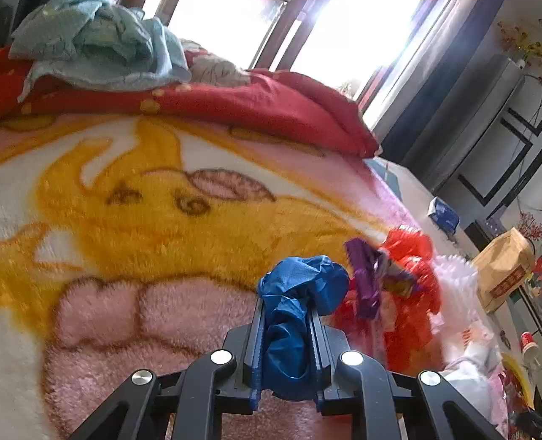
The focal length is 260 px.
Input: Depth estimate for the point at (351, 323), please. Measure in mm.
Output: 144 mm
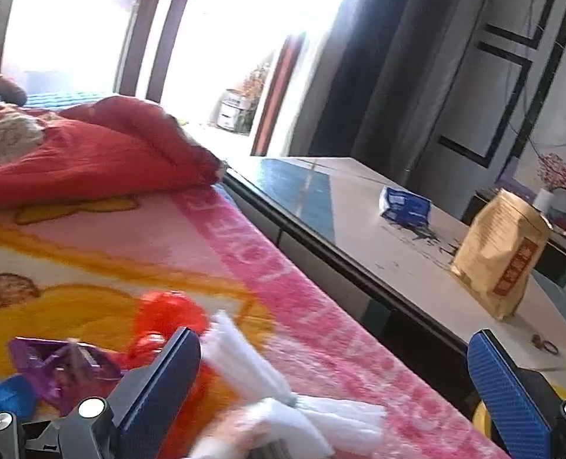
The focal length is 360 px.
Input: Depth estimate for the point at (299, 217), please. Measure in mm.
Output: 876 mm
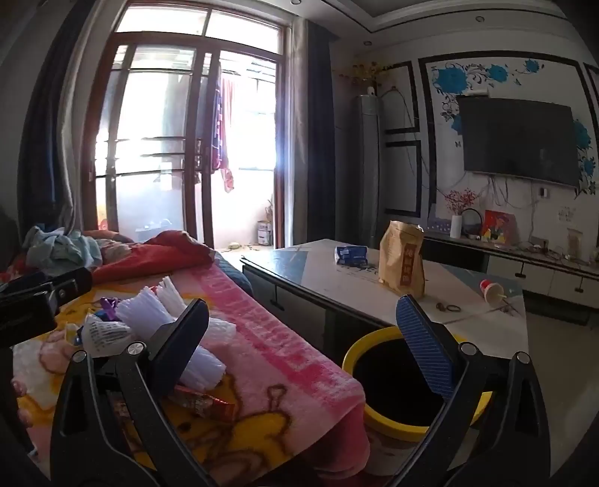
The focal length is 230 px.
Input: Depth estimate for the point at (297, 299), please. Measure in mm.
Output: 889 mm
